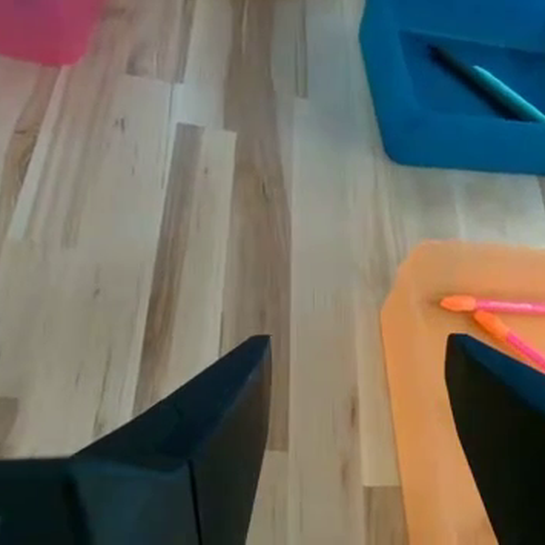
If the arm reached for the image centre instead of the pink pen @ <464, 304>, which way would it need to shift to reach the pink pen @ <464, 304>, right or left?
A: left
B: right
B
Looking at a transparency of this image from its reverse side, is the pink pen @ <464, 304> to the right or left?
A: right
B: left
B
